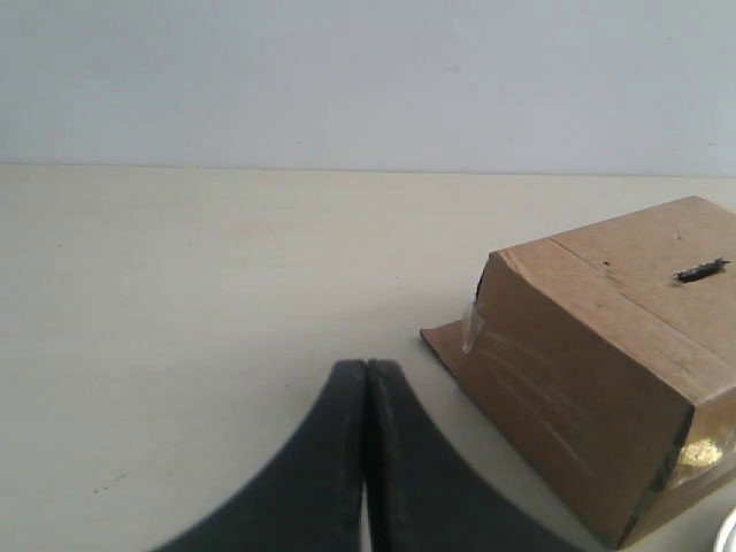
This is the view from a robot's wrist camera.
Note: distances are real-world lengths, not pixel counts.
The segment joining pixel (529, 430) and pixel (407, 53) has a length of 435mm.
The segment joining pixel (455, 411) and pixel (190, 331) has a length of 200mm.
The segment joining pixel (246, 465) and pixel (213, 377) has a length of 76mm.
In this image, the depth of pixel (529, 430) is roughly 324mm.
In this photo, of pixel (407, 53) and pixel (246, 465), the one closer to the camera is pixel (246, 465).
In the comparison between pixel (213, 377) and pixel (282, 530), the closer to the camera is pixel (282, 530).
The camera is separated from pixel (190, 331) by 420mm.
